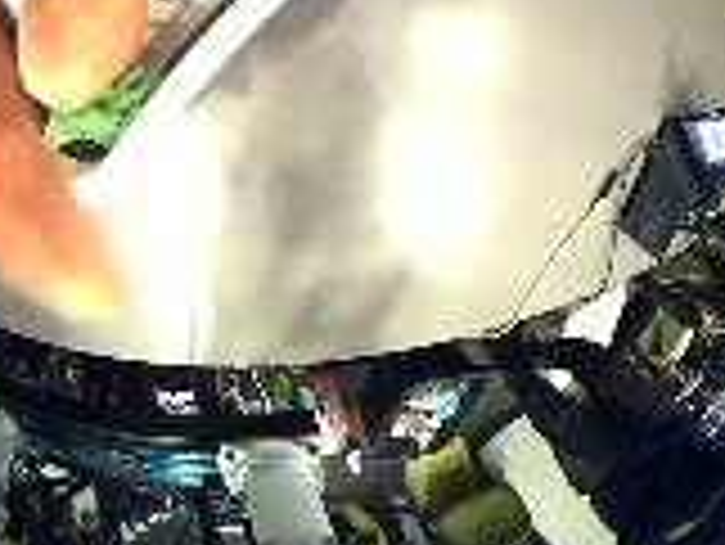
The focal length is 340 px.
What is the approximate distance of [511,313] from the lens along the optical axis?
1.866ft

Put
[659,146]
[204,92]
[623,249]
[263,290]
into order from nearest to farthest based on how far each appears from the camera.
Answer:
[204,92], [263,290], [659,146], [623,249]

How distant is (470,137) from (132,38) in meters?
0.34

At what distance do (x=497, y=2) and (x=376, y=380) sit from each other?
5.016ft

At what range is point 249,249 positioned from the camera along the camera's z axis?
1.187 feet

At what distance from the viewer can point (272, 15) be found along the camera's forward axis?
23.4cm

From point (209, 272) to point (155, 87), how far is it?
225 millimetres

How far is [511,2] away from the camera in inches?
10.76

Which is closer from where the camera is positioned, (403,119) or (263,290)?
(403,119)

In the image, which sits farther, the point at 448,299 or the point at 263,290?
the point at 448,299

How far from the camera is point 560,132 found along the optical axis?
402mm

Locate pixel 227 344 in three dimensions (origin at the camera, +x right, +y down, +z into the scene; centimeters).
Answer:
(-16.0, 9.5, 42.6)

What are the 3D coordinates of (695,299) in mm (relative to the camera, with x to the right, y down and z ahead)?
(1535, 332, 1256)

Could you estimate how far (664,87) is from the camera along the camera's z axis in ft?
1.43

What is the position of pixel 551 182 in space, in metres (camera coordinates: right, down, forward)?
(0.277, -0.113, 0.445)

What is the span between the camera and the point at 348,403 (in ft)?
5.57

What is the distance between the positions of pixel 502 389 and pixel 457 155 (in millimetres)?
2044

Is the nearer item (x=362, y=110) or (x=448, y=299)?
(x=362, y=110)

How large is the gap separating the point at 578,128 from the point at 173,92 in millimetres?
509

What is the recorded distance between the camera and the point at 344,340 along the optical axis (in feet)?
1.55

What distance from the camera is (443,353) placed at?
1435 millimetres

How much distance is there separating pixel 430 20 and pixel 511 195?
0.26 meters

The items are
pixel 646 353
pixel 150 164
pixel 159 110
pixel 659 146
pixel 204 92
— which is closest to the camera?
pixel 159 110
